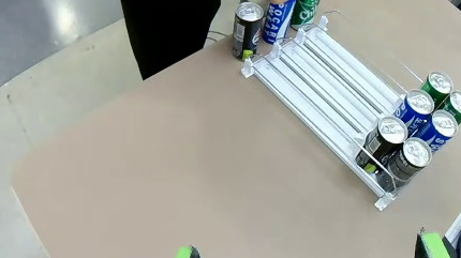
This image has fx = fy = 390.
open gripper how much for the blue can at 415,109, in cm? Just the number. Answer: 6.3
